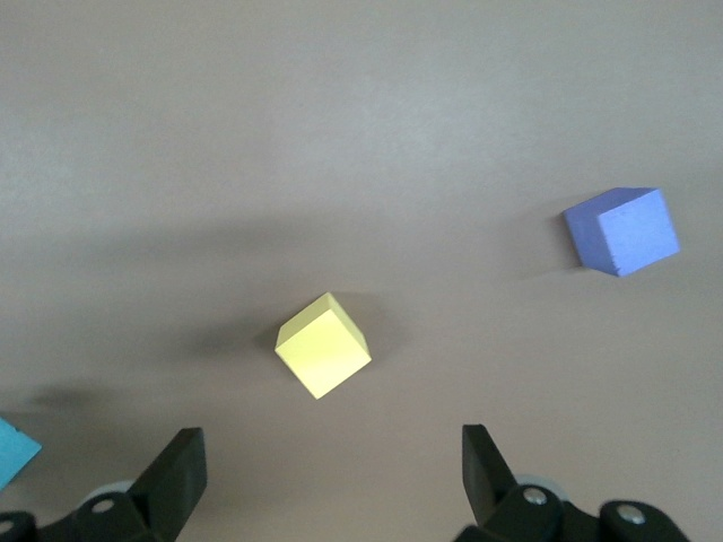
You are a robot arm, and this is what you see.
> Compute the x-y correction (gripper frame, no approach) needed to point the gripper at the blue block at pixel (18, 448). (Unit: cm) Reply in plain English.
The sideways and vertical offset from the gripper's axis to the blue block at pixel (18, 448) is 32.6 cm left and 14.3 cm down.
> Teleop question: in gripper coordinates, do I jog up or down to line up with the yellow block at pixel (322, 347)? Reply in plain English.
In gripper coordinates, pointing straight at the yellow block at pixel (322, 347) requires the gripper to move down.
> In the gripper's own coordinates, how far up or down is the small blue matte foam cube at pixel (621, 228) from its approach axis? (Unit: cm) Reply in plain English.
The up/down move of the end effector in its own frame that lines it up with the small blue matte foam cube at pixel (621, 228) is 7.3 cm up.
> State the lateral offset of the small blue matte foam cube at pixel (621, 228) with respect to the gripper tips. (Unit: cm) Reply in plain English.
The lateral offset of the small blue matte foam cube at pixel (621, 228) from the gripper fingertips is 23.7 cm right.
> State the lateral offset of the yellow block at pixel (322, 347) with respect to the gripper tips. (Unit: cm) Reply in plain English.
The lateral offset of the yellow block at pixel (322, 347) from the gripper fingertips is 2.3 cm left.
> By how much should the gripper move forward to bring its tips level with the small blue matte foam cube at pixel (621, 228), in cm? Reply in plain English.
The forward distance from the fingertips along the tool axis to the small blue matte foam cube at pixel (621, 228) is 22.0 cm.
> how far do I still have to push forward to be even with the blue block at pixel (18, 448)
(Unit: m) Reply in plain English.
The forward distance from the fingertips along the tool axis to the blue block at pixel (18, 448) is 0.250 m.
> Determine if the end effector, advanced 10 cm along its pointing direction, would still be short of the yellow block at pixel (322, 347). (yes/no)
Yes.
